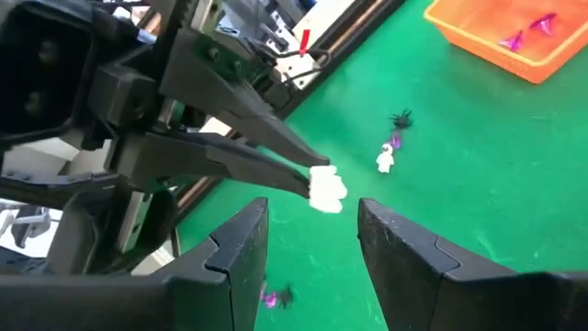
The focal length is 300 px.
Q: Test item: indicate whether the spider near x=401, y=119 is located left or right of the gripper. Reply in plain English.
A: I'm going with right.
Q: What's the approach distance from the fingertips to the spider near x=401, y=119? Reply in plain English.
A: Approx. 11.3 inches.
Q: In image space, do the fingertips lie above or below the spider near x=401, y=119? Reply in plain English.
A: The fingertips appear below the spider near x=401, y=119 in the photo.
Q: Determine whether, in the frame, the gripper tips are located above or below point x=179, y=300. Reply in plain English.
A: In the frame, the gripper tips are above point x=179, y=300.
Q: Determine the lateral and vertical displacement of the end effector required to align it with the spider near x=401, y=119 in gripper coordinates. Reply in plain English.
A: Move 5.1 inches to the right and 1.1 inches down.
